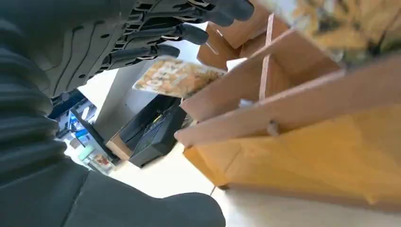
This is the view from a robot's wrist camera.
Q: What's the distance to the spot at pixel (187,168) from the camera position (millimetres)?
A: Depth: 293 mm.
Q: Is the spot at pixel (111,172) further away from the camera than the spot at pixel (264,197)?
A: yes
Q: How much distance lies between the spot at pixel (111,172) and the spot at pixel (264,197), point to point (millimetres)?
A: 855 mm
